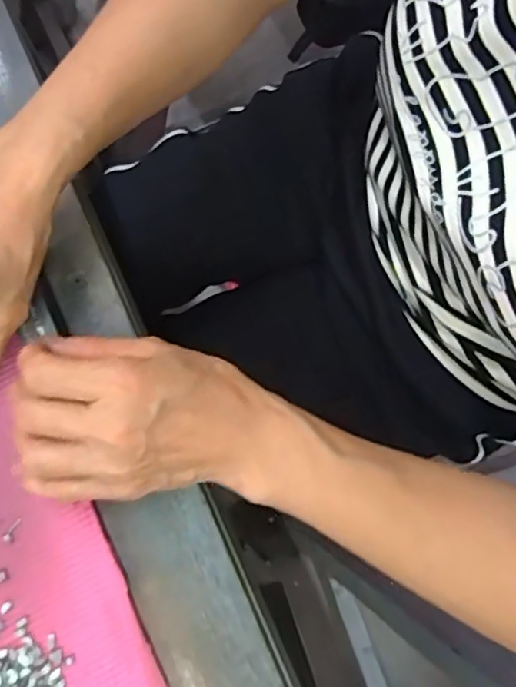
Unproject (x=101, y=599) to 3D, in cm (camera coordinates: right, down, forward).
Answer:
(-8.9, 13.6, 33.3)

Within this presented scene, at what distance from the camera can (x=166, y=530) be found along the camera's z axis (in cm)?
34.8

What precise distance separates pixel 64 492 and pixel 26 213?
14.0 cm

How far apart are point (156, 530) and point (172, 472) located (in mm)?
70

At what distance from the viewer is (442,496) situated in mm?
316

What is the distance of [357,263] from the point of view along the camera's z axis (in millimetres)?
455

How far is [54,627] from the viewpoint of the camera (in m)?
0.329

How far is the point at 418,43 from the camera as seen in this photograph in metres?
0.265

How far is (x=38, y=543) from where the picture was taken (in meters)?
0.330

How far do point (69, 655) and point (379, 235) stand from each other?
1.053 feet

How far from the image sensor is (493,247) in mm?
268

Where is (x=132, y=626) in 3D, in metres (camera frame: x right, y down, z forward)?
(-0.072, 0.149, 0.336)

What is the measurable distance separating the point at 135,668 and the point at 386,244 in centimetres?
30.0

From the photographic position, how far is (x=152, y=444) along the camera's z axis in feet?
0.913

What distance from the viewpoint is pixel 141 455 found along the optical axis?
0.279 metres

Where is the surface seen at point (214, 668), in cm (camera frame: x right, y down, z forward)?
(-2.8, 17.2, 34.7)

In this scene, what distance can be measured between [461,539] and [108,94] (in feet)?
0.924
